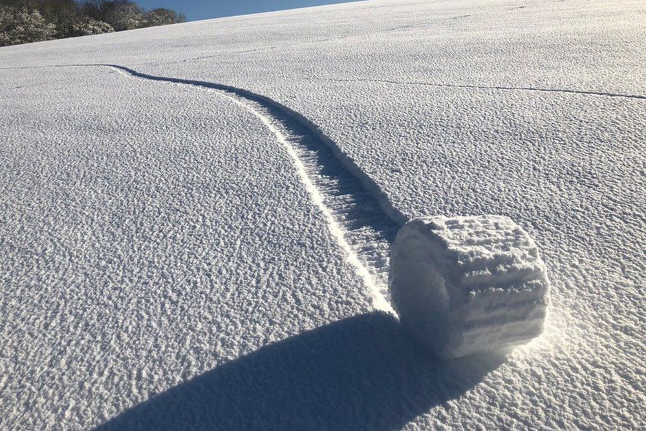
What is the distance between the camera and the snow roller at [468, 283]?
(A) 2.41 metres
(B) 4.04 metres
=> (A)
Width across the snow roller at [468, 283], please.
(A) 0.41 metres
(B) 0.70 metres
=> (A)
